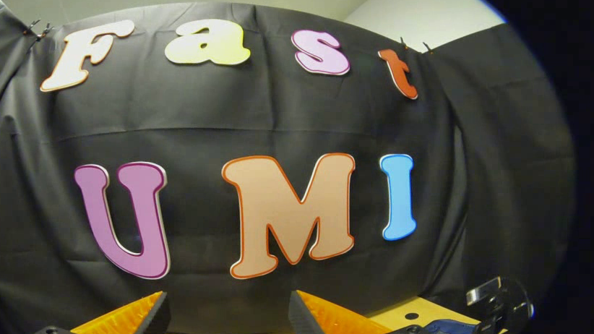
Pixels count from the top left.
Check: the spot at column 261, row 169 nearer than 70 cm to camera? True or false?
true
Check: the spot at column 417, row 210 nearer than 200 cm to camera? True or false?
true
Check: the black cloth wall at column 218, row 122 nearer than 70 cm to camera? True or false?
true
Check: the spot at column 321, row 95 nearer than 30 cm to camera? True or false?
false
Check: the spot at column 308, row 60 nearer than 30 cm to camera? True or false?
false
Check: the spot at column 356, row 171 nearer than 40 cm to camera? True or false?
false
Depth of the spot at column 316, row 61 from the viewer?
72.7 cm
